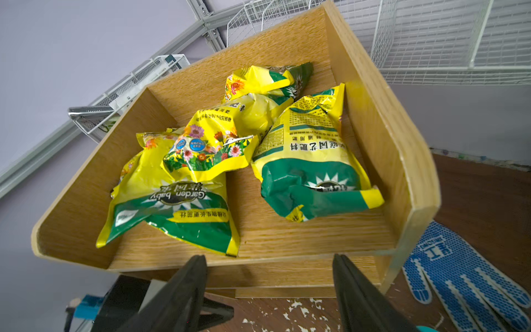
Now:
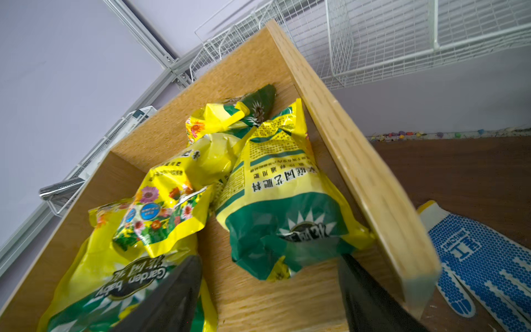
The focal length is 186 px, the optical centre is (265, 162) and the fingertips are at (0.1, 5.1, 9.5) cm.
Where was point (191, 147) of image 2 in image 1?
[237, 100]
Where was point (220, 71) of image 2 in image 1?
[268, 37]
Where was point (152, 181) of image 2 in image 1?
[198, 121]
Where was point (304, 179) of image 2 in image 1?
[334, 151]
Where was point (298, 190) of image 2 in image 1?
[328, 158]
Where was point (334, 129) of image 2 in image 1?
[385, 107]
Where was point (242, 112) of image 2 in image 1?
[288, 80]
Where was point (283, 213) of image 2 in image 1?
[313, 172]
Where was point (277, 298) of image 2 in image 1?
[293, 233]
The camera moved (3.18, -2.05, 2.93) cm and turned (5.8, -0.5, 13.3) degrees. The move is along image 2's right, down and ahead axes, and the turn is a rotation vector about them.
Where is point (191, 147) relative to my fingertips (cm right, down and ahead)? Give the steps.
Match in image 1: (237, 100)
Lens distortion: small
Without the rotation = (237, 100) rotated by (-5.8, 0.5, -13.3) degrees = (228, 128)
Disparity in x = 228 - 191 = 37 px
Pixels from centre = 228 - 265 = -37 px
Depth = (focal length * move right - pixels from centre * move ahead) / disparity = (186 * 3.18 - (-37) * 2.93) / 37 = (591.48 - (-108.41)) / 37 = 699.89 / 37 = 18.9 cm
Right of the camera = (x - centre x) * depth / focal length = (191 - 265) * 18.9 / 186 = -7.5 cm
Down from the camera = (y - centre y) * depth / focal length = (147 - 162) * 18.9 / 186 = -1.5 cm
Offset = (right, down, depth) - fingertips = (-7.5, -1.5, 18.9) - (0.1, 5.1, 9.5) = (-7.6, -6.6, 9.4) cm
Between the fingers? no
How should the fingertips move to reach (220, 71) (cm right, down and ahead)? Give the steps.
Match in image 1: (268, 37)
Lens distortion: small, but non-square pixels can throw off triangulation
Estimated depth ≈ 25.0 cm
Right of the camera ≈ -6.1 cm
Down from the camera ≈ -11.4 cm
Offset = (right, down, depth) - fingertips = (-6.1, -11.4, 25.0) - (0.1, 5.1, 9.5) = (-6.2, -16.5, 15.5) cm
Between the fingers? no
